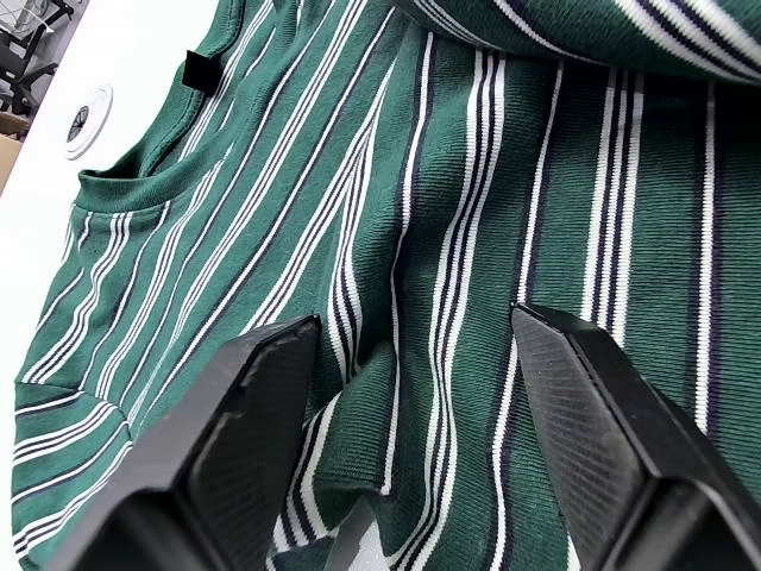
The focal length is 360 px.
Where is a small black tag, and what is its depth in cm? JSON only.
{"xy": [206, 70], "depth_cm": 21.7}
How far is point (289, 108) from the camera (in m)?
0.166
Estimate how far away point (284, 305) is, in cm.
12.5
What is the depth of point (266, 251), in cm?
14.2
